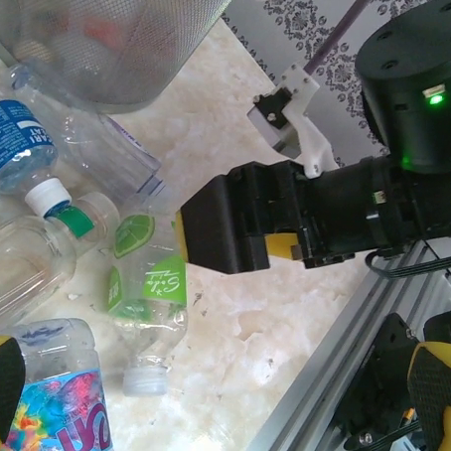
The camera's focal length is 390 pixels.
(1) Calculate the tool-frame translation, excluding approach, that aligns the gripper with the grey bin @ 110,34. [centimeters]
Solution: 9.3 centimeters to the left, 6.6 centimeters up.
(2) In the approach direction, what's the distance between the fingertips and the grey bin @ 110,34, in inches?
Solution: 12.1 inches.
